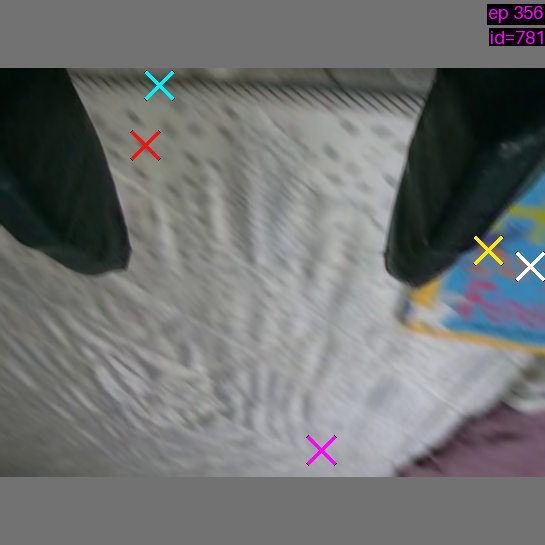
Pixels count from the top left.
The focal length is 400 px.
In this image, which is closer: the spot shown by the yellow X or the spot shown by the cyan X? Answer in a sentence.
Out of the spot shown by the yellow X and the spot shown by the cyan X, closest to the camera is the spot shown by the cyan X.
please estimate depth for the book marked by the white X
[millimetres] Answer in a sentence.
Along the camera's viewing axis, the book marked by the white X is 274 mm out.
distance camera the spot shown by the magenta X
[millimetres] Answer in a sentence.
In camera coordinates, the spot shown by the magenta X has a depth of 651 mm.
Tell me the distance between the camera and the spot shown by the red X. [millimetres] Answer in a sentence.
The range from the camera to the spot shown by the red X is 248 mm.
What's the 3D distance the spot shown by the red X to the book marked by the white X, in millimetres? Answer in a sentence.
Measured in 3D, the distance from the spot shown by the red X to the book marked by the white X is 272 mm.
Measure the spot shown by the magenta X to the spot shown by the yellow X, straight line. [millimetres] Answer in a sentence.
The spot shown by the magenta X and the spot shown by the yellow X are 496 mm apart.
